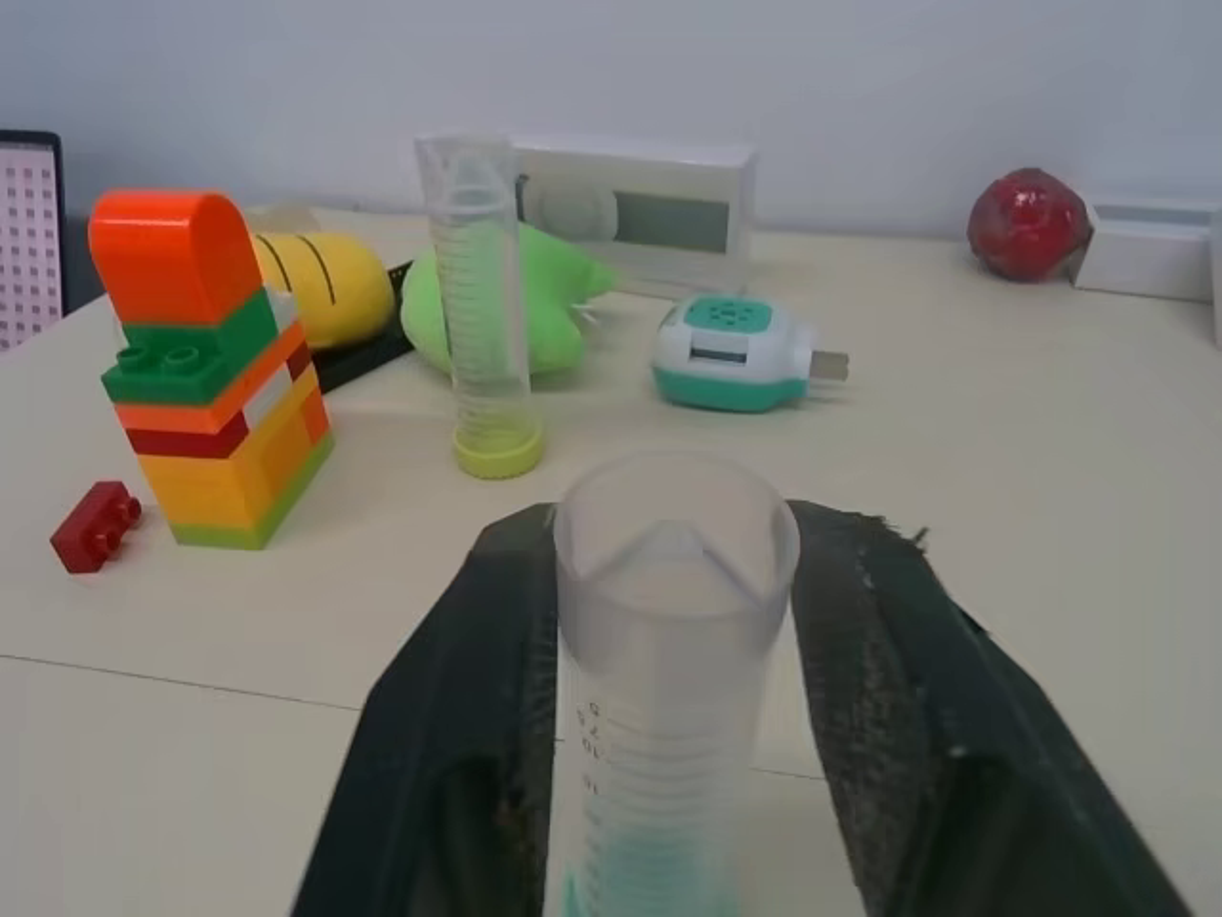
I'm trying to tell which is farther from the camera, the small red brick or the green plush.
Answer: The green plush
I need the width of the small red brick. A rough figure will do.
Answer: 2 centimetres
How big is the small red brick along its longest side? A rough figure will do.
Answer: 3 centimetres
For this image, determine the depth of the coloured block tower. A rough figure will do.
Answer: 24 centimetres
